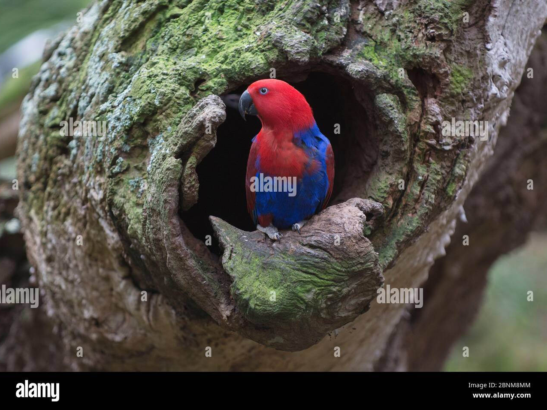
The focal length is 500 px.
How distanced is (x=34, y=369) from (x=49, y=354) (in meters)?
0.17

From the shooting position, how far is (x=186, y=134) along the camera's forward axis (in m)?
2.36

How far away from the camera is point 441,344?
6016mm

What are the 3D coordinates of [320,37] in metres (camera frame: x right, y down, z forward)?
(0.25, -0.89, 2.64)

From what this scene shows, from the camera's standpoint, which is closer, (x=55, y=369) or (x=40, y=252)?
(x=40, y=252)

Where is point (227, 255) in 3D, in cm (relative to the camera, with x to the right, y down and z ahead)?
(-22, 24, 234)

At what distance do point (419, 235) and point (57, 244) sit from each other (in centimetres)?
231

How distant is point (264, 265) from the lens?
2271 millimetres

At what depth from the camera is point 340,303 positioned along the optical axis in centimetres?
231

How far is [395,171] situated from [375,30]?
0.78 m

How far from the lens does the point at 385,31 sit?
2701 millimetres

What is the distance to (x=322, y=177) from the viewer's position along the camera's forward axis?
287 cm

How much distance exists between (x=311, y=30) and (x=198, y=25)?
2.07ft

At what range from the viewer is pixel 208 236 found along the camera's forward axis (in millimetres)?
2627

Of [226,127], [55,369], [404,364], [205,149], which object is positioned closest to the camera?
[205,149]

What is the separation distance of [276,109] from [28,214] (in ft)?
6.83

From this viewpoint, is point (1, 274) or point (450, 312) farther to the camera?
point (450, 312)

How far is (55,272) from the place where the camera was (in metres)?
3.38

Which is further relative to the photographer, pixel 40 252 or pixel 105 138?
pixel 40 252

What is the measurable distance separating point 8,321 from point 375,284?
372 centimetres

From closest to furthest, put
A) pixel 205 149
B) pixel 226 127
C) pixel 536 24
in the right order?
1. pixel 205 149
2. pixel 536 24
3. pixel 226 127

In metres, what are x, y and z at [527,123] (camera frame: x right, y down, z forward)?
(2.60, -0.83, 5.07)

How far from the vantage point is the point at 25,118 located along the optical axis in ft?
11.8
